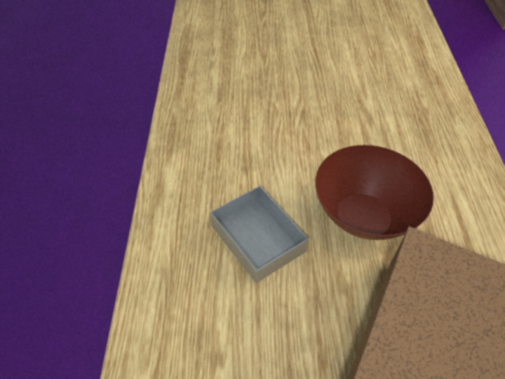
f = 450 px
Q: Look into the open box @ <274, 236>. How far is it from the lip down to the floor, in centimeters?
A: 2.9 centimetres
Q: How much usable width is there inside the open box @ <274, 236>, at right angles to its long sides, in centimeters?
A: 7.8 centimetres
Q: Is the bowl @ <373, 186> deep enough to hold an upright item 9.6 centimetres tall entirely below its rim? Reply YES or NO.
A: NO
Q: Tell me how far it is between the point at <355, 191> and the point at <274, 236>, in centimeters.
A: 14.0 centimetres
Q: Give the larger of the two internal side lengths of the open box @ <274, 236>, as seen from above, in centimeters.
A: 10.4 centimetres
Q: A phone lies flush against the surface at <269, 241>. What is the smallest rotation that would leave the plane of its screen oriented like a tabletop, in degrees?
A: 0°
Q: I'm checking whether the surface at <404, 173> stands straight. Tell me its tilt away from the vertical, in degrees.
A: 27°
